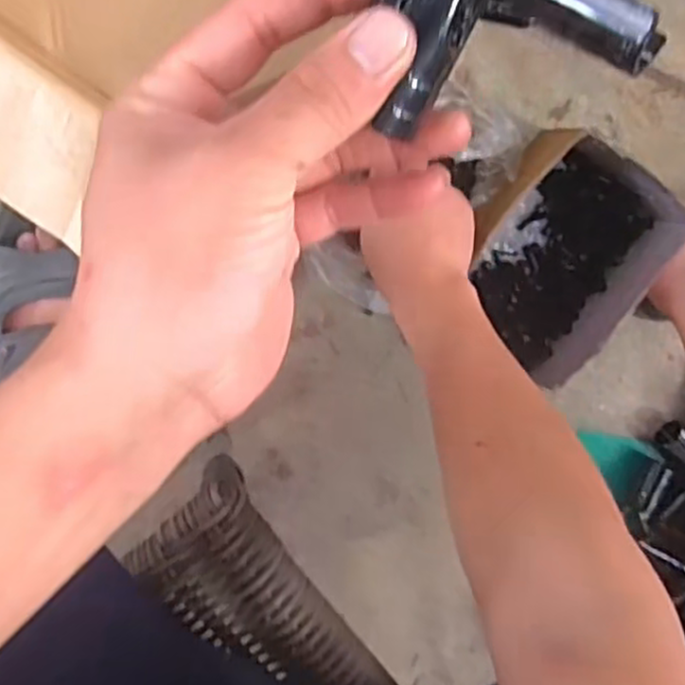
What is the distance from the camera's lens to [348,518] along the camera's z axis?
2.400 ft

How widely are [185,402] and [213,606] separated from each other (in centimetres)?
33.8

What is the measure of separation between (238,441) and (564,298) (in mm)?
325

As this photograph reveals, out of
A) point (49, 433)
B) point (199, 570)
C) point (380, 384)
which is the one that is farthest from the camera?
point (380, 384)

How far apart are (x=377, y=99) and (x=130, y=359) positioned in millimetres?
100

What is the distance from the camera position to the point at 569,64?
0.65 metres

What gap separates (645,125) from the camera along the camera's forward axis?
0.68 metres

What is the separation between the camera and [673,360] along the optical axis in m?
0.73

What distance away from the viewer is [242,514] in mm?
502

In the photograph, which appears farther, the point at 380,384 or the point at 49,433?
the point at 380,384

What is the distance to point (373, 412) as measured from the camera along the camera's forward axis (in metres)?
0.71

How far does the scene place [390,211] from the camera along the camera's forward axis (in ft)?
0.84

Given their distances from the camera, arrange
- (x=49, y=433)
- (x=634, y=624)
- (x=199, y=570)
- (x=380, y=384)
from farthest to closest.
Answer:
(x=380, y=384), (x=199, y=570), (x=634, y=624), (x=49, y=433)

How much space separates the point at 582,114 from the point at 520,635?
0.48 m

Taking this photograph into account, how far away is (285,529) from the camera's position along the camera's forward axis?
72.4cm

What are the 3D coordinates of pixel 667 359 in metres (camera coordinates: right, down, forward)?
(0.317, 0.015, 0.732)

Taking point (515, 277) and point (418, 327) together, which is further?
point (515, 277)

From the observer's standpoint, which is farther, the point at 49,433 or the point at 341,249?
the point at 341,249

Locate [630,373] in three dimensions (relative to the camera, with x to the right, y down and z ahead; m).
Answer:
(0.280, 0.028, 0.732)

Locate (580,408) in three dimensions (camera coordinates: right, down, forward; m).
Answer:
(0.230, 0.062, 0.731)

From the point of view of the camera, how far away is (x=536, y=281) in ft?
2.22

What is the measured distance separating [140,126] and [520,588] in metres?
0.29

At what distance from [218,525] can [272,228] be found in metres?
0.34
